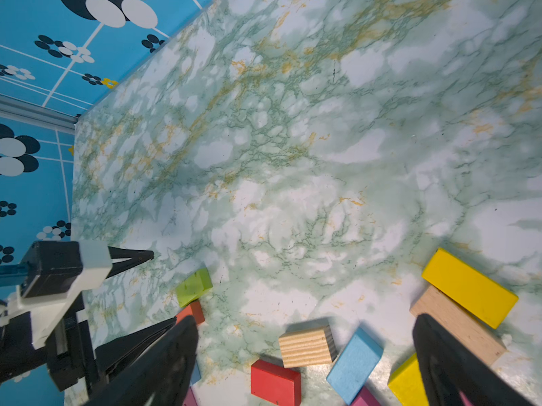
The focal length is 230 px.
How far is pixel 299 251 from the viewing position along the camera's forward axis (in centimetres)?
25.7

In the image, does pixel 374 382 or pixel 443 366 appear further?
pixel 374 382

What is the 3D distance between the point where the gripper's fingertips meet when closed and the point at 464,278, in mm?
150

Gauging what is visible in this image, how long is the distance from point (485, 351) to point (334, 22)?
0.329 metres

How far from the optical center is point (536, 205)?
146 mm

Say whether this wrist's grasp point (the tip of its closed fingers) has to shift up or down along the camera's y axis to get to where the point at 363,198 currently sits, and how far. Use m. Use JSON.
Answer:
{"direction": "up", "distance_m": 0.053}

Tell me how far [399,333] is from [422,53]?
247mm

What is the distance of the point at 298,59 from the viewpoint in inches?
10.95

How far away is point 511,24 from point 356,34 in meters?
0.134

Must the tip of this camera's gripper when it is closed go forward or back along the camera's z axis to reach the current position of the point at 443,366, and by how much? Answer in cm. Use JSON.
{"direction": "back", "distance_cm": 2.6}

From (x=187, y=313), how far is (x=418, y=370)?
28.2 centimetres

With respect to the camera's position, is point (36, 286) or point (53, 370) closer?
point (36, 286)

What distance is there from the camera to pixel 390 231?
203 millimetres

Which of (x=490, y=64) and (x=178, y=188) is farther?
(x=178, y=188)

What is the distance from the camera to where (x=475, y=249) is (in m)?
0.166

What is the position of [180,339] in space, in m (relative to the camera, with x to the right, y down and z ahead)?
(-0.032, 0.046, 0.088)

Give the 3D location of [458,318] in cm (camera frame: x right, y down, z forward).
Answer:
(14.4, 8.3, 15.9)

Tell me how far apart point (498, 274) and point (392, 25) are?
9.36 inches

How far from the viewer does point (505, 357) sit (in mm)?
151

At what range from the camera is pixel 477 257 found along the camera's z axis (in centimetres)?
16.4

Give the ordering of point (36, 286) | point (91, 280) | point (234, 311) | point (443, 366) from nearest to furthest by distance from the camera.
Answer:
point (443, 366) < point (36, 286) < point (91, 280) < point (234, 311)

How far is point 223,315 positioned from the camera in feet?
1.028

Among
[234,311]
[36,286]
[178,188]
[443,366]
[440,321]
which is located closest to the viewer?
[443,366]

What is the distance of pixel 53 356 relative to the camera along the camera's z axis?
0.235 meters

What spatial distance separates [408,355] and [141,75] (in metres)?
0.616

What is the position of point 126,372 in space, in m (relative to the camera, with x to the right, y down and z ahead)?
(-0.039, 0.044, 0.070)

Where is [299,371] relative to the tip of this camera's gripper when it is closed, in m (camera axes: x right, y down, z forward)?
(0.019, 0.122, 0.151)
